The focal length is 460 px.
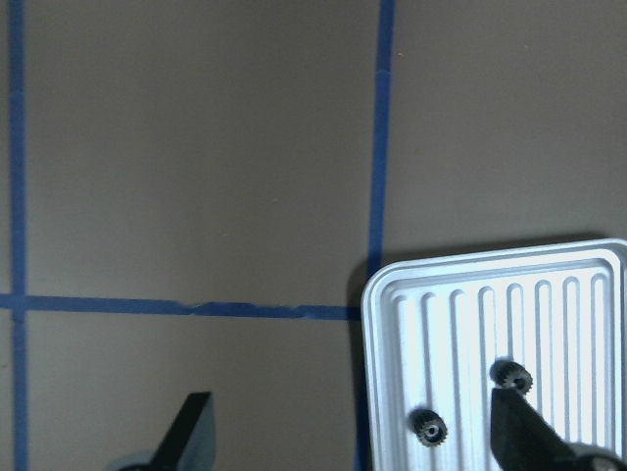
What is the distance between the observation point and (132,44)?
29.3 cm

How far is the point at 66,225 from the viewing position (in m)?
0.30

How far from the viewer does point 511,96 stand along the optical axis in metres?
0.31

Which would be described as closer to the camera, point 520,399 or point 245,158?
point 520,399

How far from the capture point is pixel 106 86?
296mm

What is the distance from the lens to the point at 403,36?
0.30 meters

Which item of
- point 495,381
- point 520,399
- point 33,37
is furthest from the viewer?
point 495,381

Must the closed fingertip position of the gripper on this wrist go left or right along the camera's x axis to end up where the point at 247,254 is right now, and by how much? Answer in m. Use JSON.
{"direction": "left", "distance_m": 0.059}

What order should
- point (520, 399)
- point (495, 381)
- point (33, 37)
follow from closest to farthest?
point (520, 399) < point (33, 37) < point (495, 381)

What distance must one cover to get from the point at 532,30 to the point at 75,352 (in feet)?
1.25

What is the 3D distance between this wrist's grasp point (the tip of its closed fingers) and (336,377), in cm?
17.1

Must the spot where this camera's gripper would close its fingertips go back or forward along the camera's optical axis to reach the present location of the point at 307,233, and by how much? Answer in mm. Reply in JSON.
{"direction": "forward", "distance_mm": 153}

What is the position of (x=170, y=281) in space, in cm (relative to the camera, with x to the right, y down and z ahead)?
(-9.9, 3.0, 31.2)

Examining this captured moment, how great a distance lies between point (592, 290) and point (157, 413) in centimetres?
32.2

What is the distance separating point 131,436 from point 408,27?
340 mm

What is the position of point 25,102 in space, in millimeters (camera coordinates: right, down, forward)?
(-189, -88, 296)

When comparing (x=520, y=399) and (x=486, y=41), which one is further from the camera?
(x=486, y=41)

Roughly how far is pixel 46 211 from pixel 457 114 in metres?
0.28

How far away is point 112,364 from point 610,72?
15.67 inches

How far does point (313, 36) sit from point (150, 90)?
0.11 m

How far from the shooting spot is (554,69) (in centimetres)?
30.6

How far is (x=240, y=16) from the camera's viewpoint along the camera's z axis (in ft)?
0.97

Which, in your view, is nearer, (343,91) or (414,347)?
(343,91)

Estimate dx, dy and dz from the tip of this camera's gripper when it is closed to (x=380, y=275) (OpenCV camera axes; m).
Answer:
(0.032, -0.032, 0.147)

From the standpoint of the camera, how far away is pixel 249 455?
330 mm

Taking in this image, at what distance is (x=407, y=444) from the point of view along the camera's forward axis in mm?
331

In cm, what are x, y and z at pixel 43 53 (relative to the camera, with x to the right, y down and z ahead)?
(-17.5, -11.9, 29.2)
